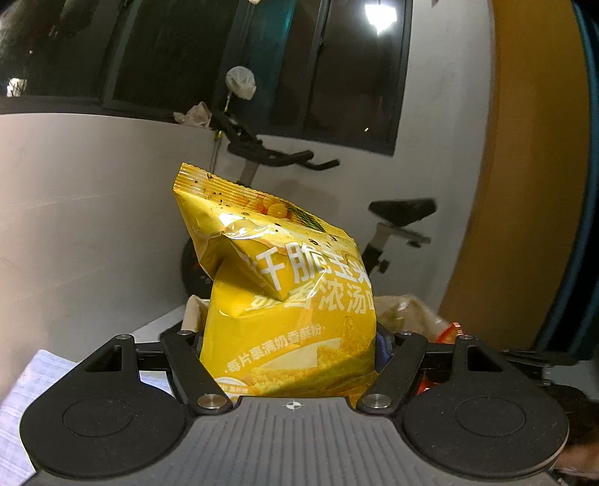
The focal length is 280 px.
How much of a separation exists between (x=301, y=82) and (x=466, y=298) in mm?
1372

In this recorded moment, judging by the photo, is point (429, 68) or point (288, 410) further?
point (429, 68)

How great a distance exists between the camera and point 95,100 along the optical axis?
0.776m

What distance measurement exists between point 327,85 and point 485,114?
819 mm

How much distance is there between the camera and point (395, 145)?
3.660ft

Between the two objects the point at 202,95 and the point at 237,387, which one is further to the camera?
the point at 202,95

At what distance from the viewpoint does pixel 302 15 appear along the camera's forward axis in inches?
50.07

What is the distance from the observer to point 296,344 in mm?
89

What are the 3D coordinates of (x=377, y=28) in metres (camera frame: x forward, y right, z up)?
(1.071, 0.419, 1.179)

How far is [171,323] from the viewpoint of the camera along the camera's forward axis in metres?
1.317

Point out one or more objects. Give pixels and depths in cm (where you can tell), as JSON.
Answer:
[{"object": "white patterned cloth", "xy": [30, 393]}, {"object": "puffy yellow snack bag", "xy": [277, 269], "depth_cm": 9.3}, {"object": "orange panel", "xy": [524, 187], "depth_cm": 46.1}]

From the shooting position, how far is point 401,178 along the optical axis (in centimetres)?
112.4

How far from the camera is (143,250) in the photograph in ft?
3.700

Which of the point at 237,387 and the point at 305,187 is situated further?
the point at 305,187

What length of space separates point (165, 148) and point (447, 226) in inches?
51.76

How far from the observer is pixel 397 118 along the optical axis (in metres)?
1.094

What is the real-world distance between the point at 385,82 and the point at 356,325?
137.5 centimetres

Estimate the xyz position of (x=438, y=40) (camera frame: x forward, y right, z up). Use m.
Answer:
(0.902, 0.669, 0.998)
